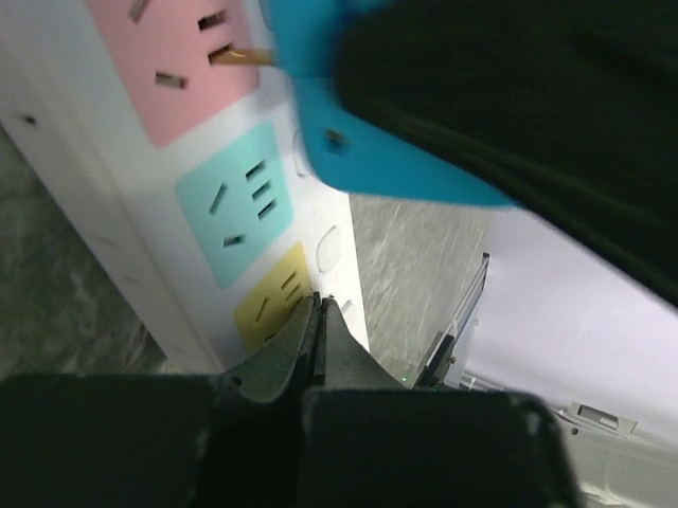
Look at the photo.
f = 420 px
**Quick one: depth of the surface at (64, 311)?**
approx. 0.105 m

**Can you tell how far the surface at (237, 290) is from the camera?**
approx. 0.114 m

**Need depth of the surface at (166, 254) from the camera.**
approx. 0.091 m

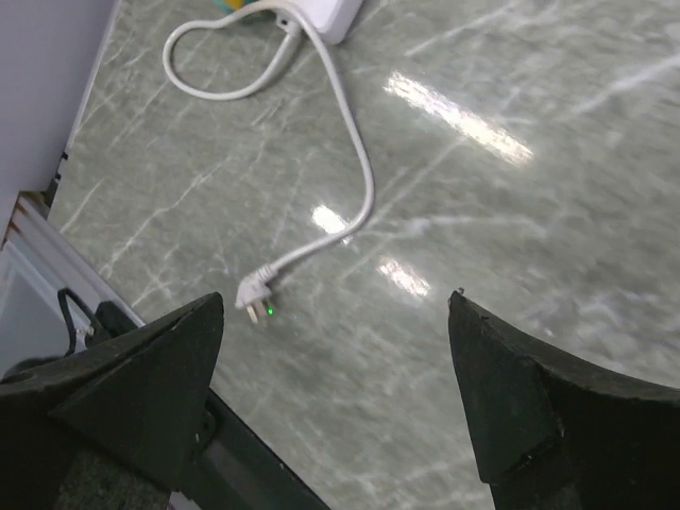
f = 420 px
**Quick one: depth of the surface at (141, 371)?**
approx. 0.093 m

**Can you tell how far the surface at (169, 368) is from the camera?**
approx. 0.107 m

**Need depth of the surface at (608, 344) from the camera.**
approx. 0.280 m

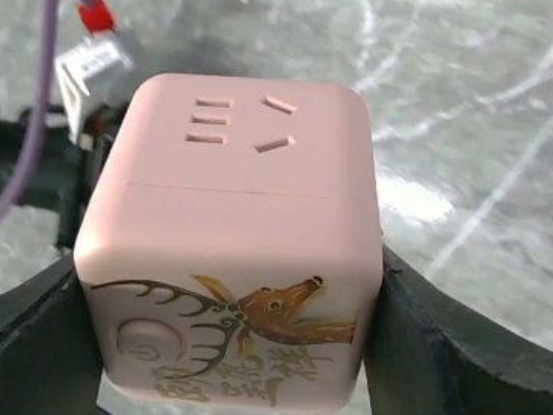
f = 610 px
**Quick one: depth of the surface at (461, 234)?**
approx. 0.377 m

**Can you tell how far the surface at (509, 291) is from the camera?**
approx. 0.372 m

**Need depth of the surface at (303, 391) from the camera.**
approx. 0.127 m

